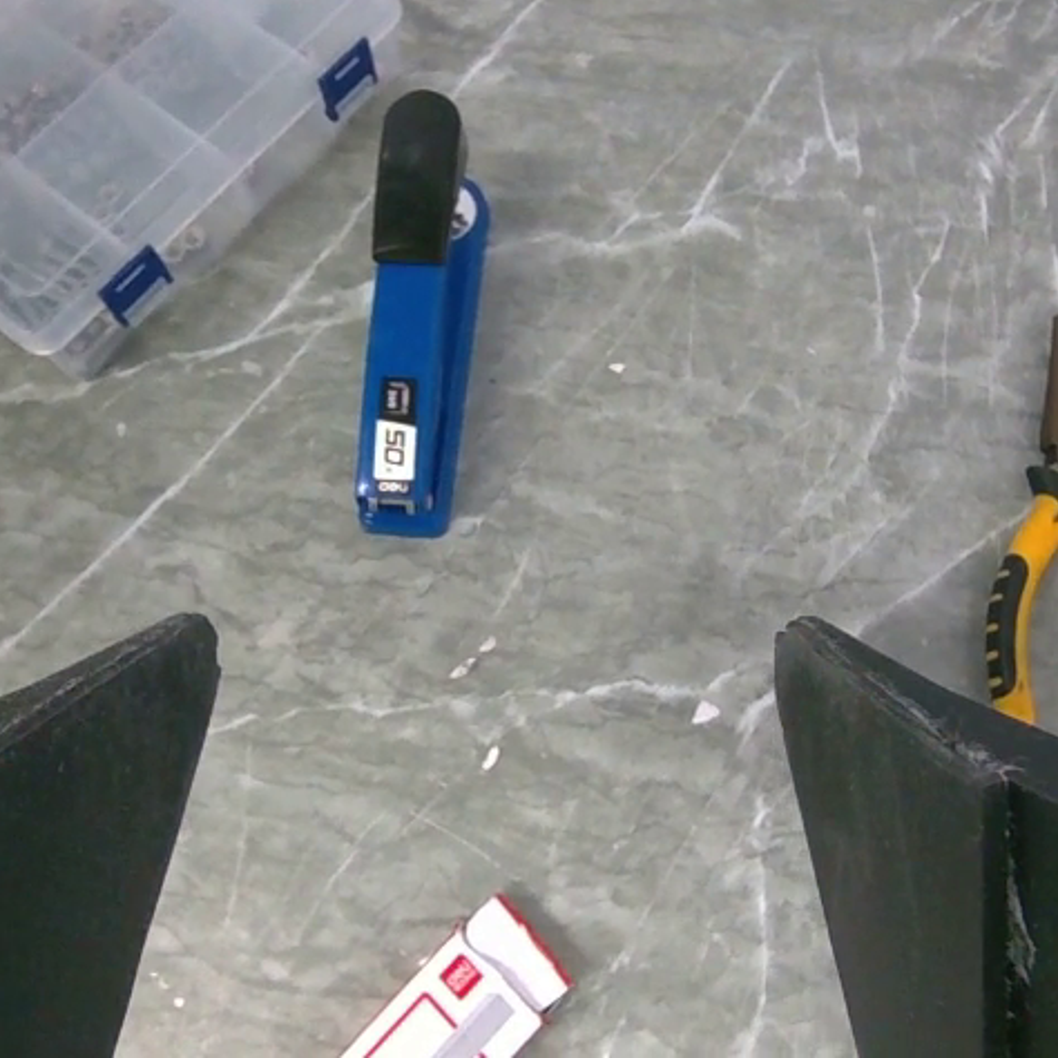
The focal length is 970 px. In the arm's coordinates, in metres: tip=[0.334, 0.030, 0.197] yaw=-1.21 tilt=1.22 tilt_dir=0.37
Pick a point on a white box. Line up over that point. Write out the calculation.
White box: pixel (70, 148)
Going straight down, the gripper lands at: (530, 763)
Error right in the image ~ -0.172 m
Error up in the image ~ 0.220 m
Image right, in the arm's axes = (cos(yaw), sin(yaw)) = (cos(-1.21), sin(-1.21)) = (0.353, -0.936)
Image up, in the arm's axes = (-sin(yaw), cos(yaw)) = (0.936, 0.353)
Move = error right * image right + error up * image up = -0.172 * (0.353, -0.936) + 0.220 * (0.936, 0.353) = (0.145, 0.239) m
Goal = tip + move = (0.334, 0.030) + (0.145, 0.239) = (0.479, 0.269) m
Length of the move = sqrt(0.145**2 + 0.239**2) = 0.280 m
Lined up before moving (within 0.02 m)? 0.280 >= 0.02, so no
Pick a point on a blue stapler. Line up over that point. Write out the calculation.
Blue stapler: pixel (431, 204)
Going straight down, the gripper lands at: (530, 763)
Error right in the image ~ -0.031 m
Error up in the image ~ 0.177 m
Image right, in the arm's axes = (cos(yaw), sin(yaw)) = (cos(-1.21), sin(-1.21)) = (0.353, -0.936)
Image up, in the arm's axes = (-sin(yaw), cos(yaw)) = (0.936, 0.353)
Move = error right * image right + error up * image up = -0.031 * (0.353, -0.936) + 0.177 * (0.936, 0.353) = (0.155, 0.091) m
Goal = tip + move = (0.334, 0.030) + (0.155, 0.091) = (0.489, 0.121) m
Length of the move = sqrt(0.155**2 + 0.091**2) = 0.180 m
Lined up before moving (within 0.02 m)? 0.180 >= 0.02, so no
